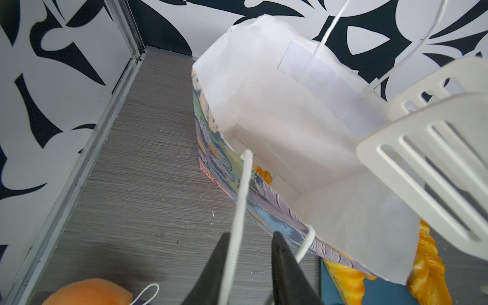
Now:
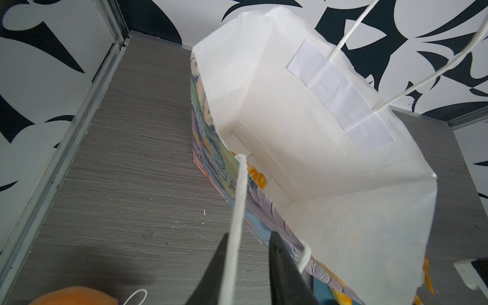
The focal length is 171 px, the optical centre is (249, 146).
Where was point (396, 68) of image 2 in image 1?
[403, 71]
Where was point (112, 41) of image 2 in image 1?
[130, 56]
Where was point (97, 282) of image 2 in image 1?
[114, 277]
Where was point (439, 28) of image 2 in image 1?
[444, 29]
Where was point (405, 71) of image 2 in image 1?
[411, 73]
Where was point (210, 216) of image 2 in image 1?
[219, 217]
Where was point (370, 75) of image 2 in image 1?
[376, 78]
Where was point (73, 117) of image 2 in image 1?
[95, 126]
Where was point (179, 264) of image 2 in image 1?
[189, 263]
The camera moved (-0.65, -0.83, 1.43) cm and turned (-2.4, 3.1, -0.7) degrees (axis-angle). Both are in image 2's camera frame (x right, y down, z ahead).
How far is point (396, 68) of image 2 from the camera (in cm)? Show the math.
Match in image 1: (403, 71)
Lens distortion: small, but non-square pixels can throw off triangulation
Estimated depth ≈ 49.3 cm
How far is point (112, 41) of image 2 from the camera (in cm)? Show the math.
Match in image 1: (130, 56)
Lens distortion: small, but non-square pixels can throw off triangulation
Estimated depth ≈ 45.2 cm
